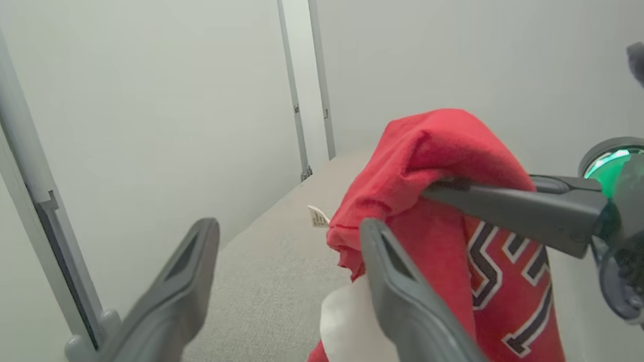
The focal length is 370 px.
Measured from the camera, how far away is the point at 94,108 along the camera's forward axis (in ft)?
2.25

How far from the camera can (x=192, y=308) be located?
0.08m

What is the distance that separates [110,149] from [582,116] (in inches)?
47.58

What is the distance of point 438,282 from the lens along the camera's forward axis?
0.598 ft

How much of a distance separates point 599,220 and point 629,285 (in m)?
0.03

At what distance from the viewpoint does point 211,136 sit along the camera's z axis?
101.4 cm

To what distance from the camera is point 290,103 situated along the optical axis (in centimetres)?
144.7

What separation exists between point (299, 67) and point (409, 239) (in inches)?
50.28

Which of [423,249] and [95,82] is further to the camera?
[95,82]

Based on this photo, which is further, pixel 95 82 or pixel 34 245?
pixel 95 82

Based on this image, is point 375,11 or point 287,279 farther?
point 375,11

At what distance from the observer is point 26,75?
575 millimetres

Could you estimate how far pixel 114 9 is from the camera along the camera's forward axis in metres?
0.73

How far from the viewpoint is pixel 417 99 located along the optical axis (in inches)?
48.76

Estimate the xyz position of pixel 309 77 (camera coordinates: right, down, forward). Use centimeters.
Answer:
(-4.5, -37.9, 137.5)

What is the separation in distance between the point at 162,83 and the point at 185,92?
77 mm

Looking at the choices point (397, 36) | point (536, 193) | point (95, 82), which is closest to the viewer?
point (536, 193)

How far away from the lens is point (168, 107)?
2.840 feet

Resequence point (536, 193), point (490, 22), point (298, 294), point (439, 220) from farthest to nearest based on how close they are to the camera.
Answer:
point (490, 22)
point (298, 294)
point (439, 220)
point (536, 193)

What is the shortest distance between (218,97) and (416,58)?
2.047ft

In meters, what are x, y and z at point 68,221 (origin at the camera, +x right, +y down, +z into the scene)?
(-0.459, 0.072, 0.631)

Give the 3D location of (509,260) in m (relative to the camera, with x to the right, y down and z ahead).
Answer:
(0.093, 0.040, 0.185)

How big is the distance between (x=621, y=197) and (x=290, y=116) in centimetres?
134.5
